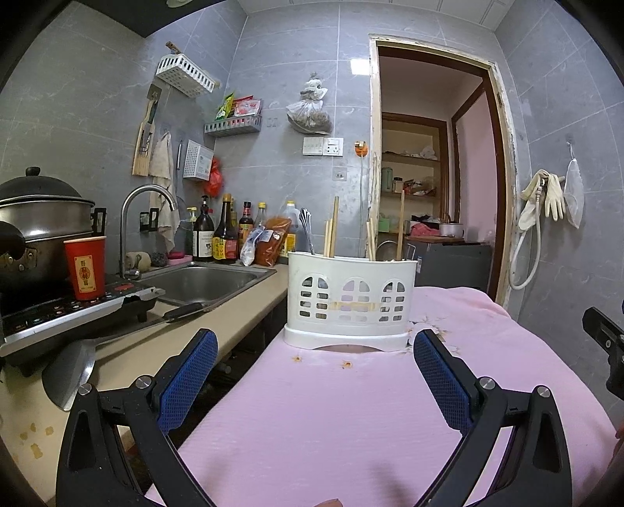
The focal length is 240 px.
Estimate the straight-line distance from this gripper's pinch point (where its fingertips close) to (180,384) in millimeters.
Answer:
78

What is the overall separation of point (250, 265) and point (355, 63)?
1.069 metres

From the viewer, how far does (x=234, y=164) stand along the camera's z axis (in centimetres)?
101.5

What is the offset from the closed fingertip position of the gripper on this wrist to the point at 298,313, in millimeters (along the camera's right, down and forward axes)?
(-21, 34, 191)

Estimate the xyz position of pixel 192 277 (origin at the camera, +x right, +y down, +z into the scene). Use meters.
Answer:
(-0.432, 0.053, 0.778)

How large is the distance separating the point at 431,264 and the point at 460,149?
4.222 ft

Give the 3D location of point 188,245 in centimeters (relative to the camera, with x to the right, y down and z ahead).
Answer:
(-52.5, -7.6, 91.2)

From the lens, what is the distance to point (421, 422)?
0.172 metres

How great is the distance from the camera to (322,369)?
26.9 cm

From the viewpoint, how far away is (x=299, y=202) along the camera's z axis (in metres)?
0.989

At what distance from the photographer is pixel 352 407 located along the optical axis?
20.1 centimetres

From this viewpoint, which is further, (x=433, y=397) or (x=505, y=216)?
(x=505, y=216)

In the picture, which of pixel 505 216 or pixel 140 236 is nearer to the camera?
pixel 140 236

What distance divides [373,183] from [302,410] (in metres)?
0.915

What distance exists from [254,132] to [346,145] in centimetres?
43.0

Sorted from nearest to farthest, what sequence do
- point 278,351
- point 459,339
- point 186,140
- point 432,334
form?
point 432,334 < point 278,351 < point 459,339 < point 186,140

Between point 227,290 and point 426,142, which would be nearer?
point 227,290

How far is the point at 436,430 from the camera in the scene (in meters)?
0.157

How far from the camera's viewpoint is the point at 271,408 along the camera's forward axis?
19.4cm

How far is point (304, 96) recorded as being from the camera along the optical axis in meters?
0.844

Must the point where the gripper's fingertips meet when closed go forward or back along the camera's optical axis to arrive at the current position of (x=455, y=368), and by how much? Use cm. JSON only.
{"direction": "back", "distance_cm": 5.8}

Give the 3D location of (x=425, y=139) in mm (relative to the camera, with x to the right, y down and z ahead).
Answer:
(1154, -1282, 2040)

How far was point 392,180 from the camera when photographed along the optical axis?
2.125 meters

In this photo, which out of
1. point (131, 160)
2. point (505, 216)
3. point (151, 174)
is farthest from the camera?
point (505, 216)

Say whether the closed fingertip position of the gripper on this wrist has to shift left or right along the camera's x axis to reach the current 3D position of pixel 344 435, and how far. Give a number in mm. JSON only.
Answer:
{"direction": "right", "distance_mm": 26}

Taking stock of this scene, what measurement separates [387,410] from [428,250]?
4.059ft

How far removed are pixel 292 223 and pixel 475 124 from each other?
5.534ft
